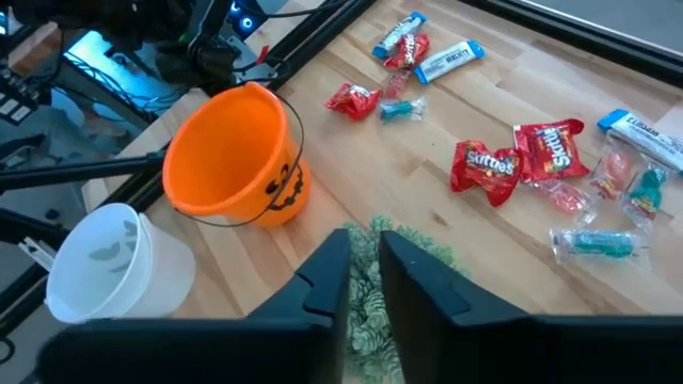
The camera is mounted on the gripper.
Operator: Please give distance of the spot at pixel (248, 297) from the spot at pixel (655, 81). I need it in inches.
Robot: approx. 21.1 inches
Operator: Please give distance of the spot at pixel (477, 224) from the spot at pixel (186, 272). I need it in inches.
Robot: approx. 15.3 inches
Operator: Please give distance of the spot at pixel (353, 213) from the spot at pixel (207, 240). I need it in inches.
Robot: approx. 9.2 inches
